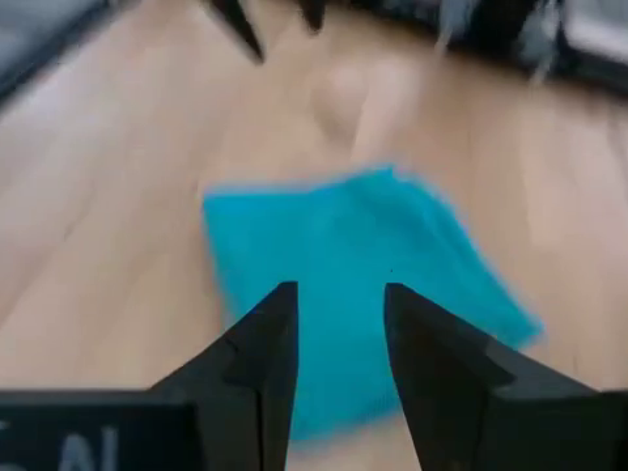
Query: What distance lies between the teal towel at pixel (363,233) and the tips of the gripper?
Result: Distance is 16.1 cm.
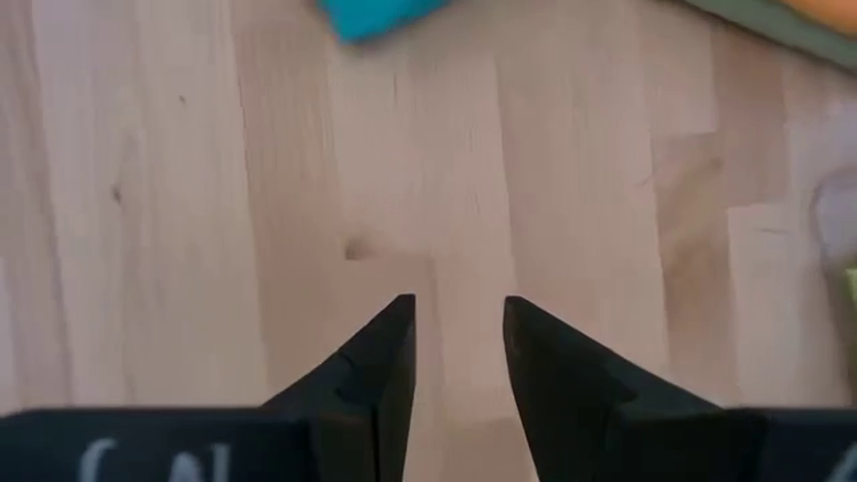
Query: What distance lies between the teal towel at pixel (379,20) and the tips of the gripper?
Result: Distance is 17.8 cm.
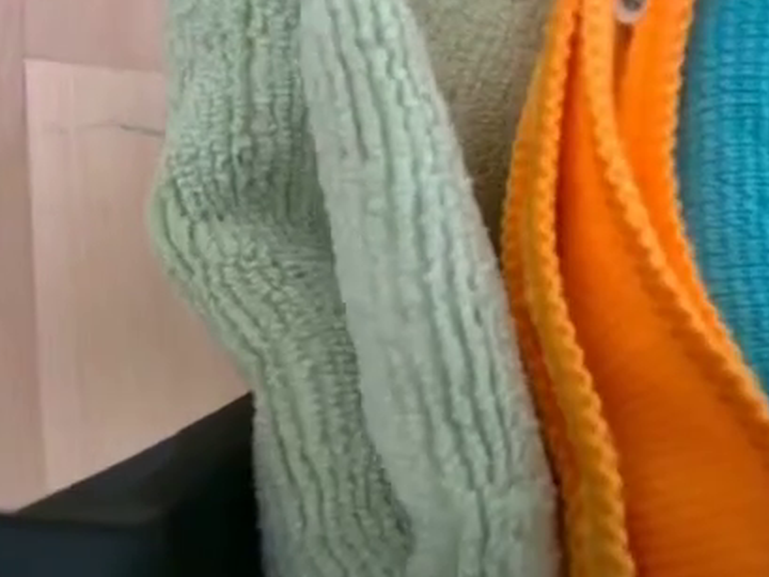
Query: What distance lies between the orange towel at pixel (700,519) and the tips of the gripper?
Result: Distance is 4.6 cm.
